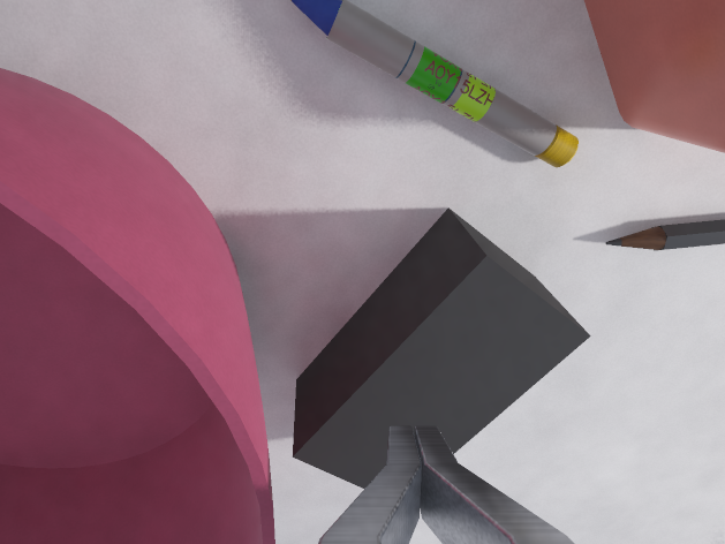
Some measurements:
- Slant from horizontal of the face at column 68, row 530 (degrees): 77°
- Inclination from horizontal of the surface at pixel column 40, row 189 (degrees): 81°
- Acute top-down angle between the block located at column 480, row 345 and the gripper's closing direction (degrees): 53°
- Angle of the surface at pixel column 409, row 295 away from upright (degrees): 0°
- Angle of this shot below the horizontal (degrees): 62°
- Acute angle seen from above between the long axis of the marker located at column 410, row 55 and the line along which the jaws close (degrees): 26°
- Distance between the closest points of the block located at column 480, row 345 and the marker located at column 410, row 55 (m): 0.029 m
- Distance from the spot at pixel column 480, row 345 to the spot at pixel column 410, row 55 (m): 0.088 m
